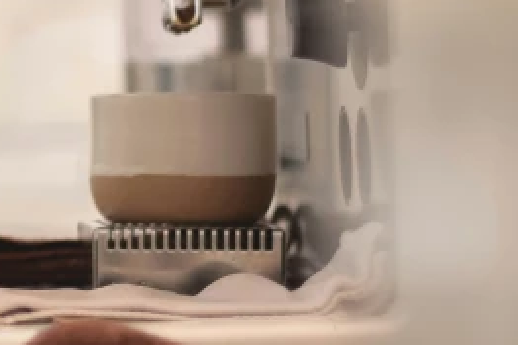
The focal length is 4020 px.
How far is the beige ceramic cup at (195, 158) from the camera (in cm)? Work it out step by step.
Edge pixels: (90, 158), (277, 158)
Real span: about 7.9 cm
Span in pixels = 277 - 90 = 187 px
Distance from the camera = focal length * real span / span in pixels = 4020 * 7.9 / 187 = 169.8 cm
